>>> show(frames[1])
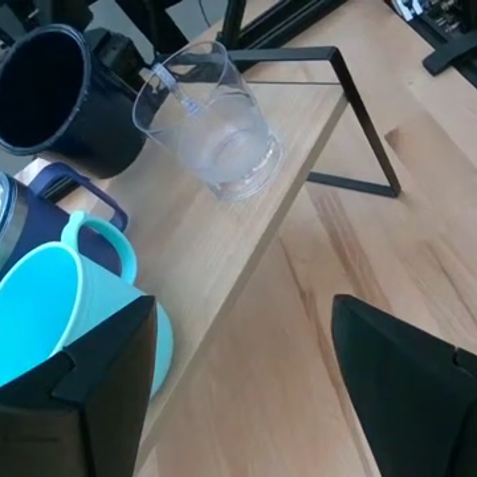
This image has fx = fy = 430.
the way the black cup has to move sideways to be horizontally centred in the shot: right.
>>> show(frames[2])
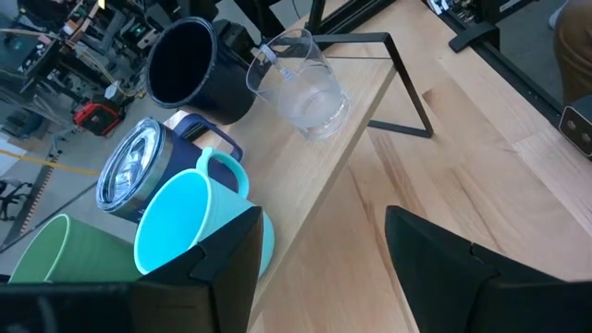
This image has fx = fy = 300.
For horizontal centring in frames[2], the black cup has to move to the right.
